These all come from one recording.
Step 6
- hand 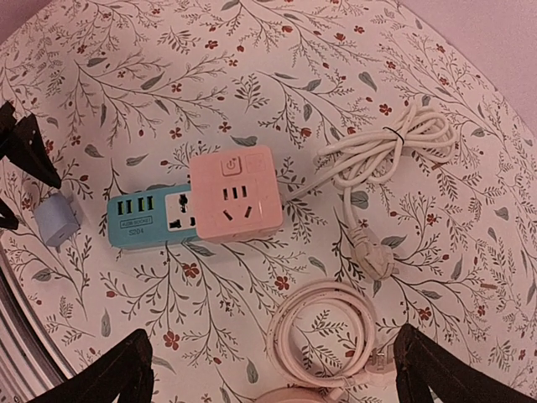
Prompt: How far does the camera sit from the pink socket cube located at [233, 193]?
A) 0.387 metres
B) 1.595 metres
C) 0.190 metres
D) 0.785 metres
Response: C

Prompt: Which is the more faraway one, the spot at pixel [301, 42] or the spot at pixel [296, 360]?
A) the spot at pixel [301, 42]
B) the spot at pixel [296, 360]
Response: A

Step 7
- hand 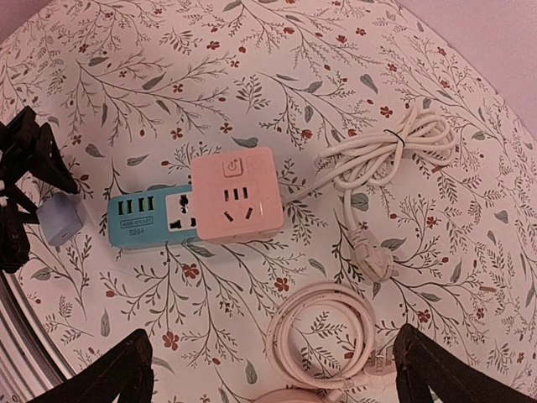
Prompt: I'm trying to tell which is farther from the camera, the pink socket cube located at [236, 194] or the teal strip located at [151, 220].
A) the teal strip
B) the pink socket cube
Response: A

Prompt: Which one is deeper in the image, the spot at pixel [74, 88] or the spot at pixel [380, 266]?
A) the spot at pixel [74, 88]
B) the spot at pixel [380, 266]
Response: A

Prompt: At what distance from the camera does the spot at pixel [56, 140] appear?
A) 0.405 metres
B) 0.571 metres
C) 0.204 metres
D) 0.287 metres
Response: D

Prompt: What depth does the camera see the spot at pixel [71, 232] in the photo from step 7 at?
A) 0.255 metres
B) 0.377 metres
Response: A

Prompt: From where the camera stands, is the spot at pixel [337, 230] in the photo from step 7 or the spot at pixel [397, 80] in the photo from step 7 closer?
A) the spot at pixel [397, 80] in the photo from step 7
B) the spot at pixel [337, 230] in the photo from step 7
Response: B

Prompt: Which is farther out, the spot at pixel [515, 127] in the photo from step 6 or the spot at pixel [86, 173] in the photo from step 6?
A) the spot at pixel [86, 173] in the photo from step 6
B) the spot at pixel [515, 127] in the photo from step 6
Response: B

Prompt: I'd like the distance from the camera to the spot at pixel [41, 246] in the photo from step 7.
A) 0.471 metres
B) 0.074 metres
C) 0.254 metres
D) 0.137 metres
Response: C

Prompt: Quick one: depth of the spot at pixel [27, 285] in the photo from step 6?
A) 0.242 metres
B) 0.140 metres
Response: A

